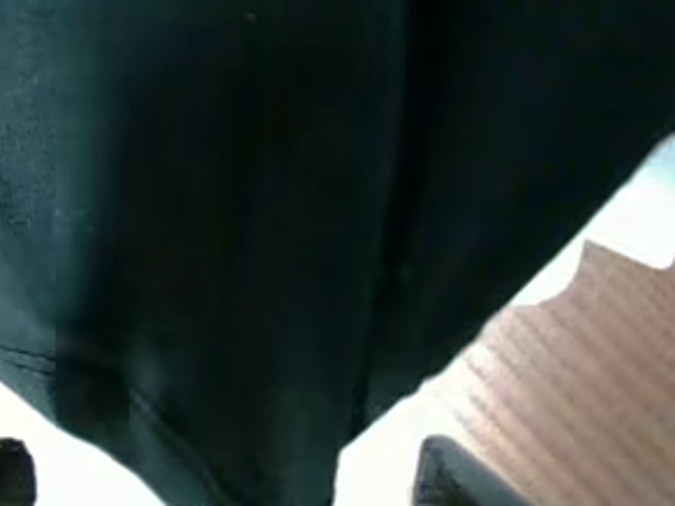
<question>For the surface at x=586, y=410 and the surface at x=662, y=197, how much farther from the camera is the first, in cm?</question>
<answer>7.4</answer>
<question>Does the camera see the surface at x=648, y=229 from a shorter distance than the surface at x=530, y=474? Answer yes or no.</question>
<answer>yes</answer>
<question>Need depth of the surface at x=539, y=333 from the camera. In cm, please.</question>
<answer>20.4</answer>
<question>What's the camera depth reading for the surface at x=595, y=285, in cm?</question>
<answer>19.7</answer>
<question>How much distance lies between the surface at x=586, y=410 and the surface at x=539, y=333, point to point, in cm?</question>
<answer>2.5</answer>
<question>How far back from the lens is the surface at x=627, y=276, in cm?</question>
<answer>19.5</answer>
